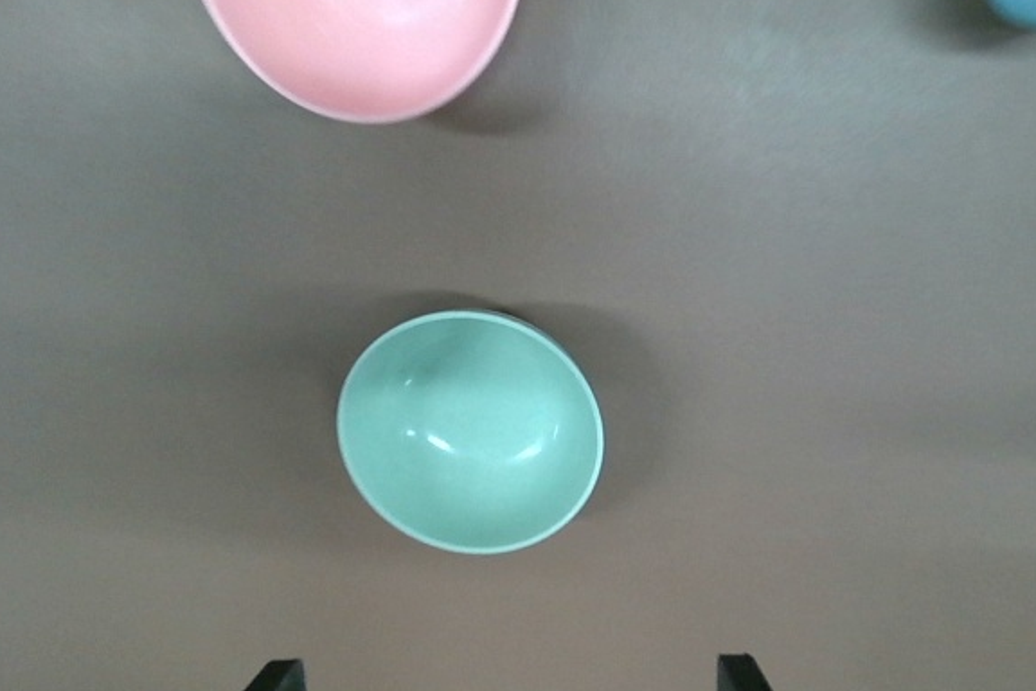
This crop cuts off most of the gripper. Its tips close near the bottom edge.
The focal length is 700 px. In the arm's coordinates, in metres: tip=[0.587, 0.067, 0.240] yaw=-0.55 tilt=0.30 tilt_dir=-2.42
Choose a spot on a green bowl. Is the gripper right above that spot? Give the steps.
Green bowl: pixel (470, 425)
Where the gripper would land: (572, 366)
Gap right in the picture: about -0.061 m
Gap up in the picture: about -0.047 m
Picture right, in the arm's axes = (cos(yaw), sin(yaw)) = (cos(-0.55), sin(-0.55)) = (0.853, -0.523)
Picture up, in the arm's axes = (-sin(yaw), cos(yaw)) = (0.523, 0.853)
Move = gap right * picture right + gap up * picture up = -0.061 * (0.853, -0.523) + (-0.047) * (0.523, 0.853) = (-0.077, -0.008) m
New position = tip + move = (0.587, 0.067) + (-0.077, -0.008) = (0.510, 0.059) m
Length of the move = sqrt((-0.077)^2 + (-0.008)^2) = 0.077 m
Lined up (within 0.02 m)? 0.077 >= 0.02, so no
